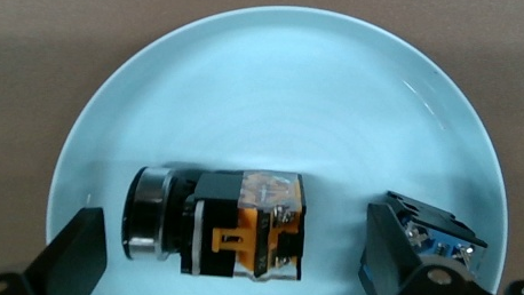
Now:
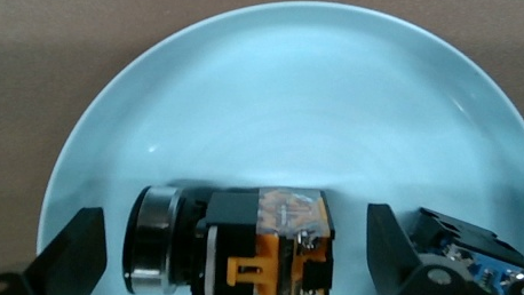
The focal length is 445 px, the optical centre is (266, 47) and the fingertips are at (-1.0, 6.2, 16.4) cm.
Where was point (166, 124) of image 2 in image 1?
[161, 112]
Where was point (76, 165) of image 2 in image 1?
[81, 148]
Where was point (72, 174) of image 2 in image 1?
[77, 157]
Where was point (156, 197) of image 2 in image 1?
[151, 176]
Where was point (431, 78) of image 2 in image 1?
[400, 76]
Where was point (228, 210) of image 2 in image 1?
[214, 188]
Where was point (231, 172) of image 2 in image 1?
[219, 155]
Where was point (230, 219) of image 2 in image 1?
[216, 195]
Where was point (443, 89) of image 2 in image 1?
[410, 87]
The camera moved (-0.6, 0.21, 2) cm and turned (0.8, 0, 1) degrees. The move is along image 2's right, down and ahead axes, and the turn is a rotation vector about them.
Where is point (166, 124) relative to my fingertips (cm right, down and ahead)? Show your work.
Same point in image 1: (161, 112)
Lens distortion: small
With the camera's turn undone = (161, 112) rotated by (-0.8, 0, -1) degrees = (162, 120)
Shift in x = 162 - 166 = -4 px, too small to triangulate
Estimated depth ≈ 16.5 cm
Right of the camera = (x - centre x) * depth / focal length = (166 - 266) * 16.5 / 445 = -3.7 cm
Down from the camera = (y - centre y) * depth / focal length = (124 - 47) * 16.5 / 445 = 2.9 cm
From the fingertips = (right, down, depth) - fingertips = (-3.7, 2.9, 16.5) - (-1.0, 6.2, 16.4) = (-2.7, -3.3, 0.1) cm
Would closing now pinch that exact spot? no
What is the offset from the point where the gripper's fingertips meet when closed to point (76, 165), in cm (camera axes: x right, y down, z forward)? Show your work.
Same point in image 1: (81, 148)
Lens distortion: small
With the camera's turn undone = (81, 148) rotated by (-0.8, 0, -1) degrees = (82, 158)
Shift in y = 158 - 165 = -7 px, too small to triangulate
Estimated depth ≈ 15.2 cm
Right of the camera = (x - centre x) * depth / focal length = (76 - 266) * 15.2 / 445 = -6.5 cm
Down from the camera = (y - centre y) * depth / focal length = (165 - 47) * 15.2 / 445 = 4.0 cm
From the fingertips = (right, down, depth) - fingertips = (-6.5, 4.0, 15.2) - (-1.0, 6.2, 16.4) = (-5.5, -2.2, -1.2) cm
Would closing now pinch that exact spot? no
